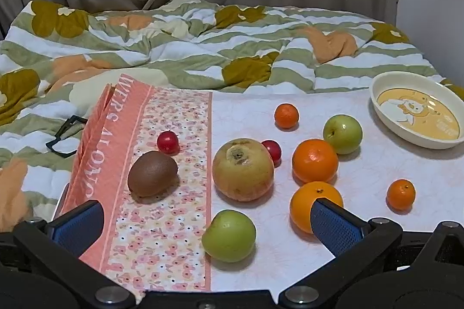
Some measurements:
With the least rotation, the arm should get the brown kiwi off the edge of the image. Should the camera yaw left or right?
right

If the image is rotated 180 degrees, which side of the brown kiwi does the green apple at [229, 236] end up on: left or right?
left

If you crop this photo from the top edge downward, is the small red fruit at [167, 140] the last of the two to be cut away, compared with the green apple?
no

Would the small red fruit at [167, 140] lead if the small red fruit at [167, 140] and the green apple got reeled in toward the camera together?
no

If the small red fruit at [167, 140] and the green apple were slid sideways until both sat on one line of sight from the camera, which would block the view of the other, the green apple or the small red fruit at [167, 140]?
the green apple

